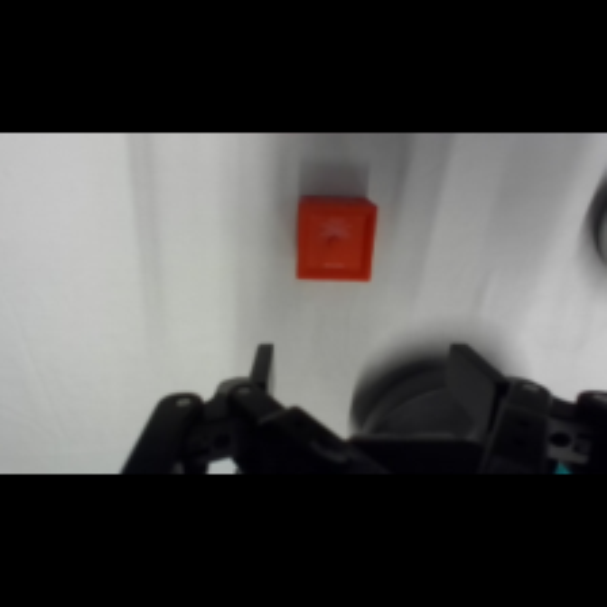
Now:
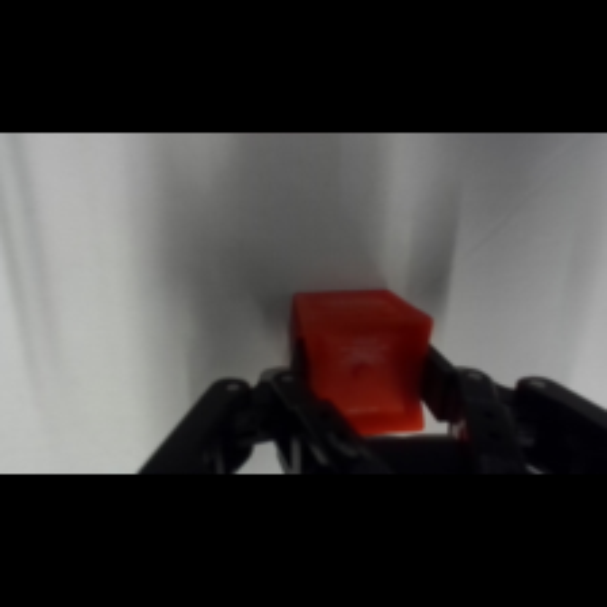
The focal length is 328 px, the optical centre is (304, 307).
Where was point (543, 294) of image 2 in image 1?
[473, 214]
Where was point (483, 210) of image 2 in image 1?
[435, 147]
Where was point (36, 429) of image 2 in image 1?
[136, 268]
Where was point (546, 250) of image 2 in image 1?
[478, 181]
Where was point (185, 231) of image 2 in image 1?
[233, 147]
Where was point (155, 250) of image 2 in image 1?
[214, 158]
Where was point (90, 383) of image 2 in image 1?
[169, 242]
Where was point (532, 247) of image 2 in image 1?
[468, 178]
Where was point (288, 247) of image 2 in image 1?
[298, 163]
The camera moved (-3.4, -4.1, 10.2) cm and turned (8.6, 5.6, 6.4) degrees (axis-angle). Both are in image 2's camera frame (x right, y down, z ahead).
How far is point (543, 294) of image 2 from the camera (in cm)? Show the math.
Match in image 1: (473, 214)
Lens distortion: small
With the camera's turn undone = (473, 214) rotated by (-8.6, -5.6, -6.4) degrees = (422, 253)
Shift in x = 422 − 543 = -121 px
Pixels from centre = 422 − 304 = 118 px
Depth = (focal length × move right − pixels from centre × move ahead) / shift = (328 × (-3.4) − 118 × 10.2) / (-121) = (-1115.2 − 1203.6) / (-121) = -2318.8 / (-121) = 19.2 cm
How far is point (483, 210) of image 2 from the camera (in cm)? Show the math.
Match in image 1: (435, 147)
Lens distortion: small
With the camera's turn undone = (435, 147) rotated by (-8.6, -5.6, -6.4) degrees = (378, 197)
Shift in x = 378 − 483 = -105 px
Pixels from centre = 378 − 304 = 74 px
Depth = (focal length × move right − pixels from centre × move ahead) / shift = (328 × (-3.4) − 74 × 10.2) / (-105) = (-1115.2 − 754.8) / (-105) = -1870 / (-105) = 17.8 cm
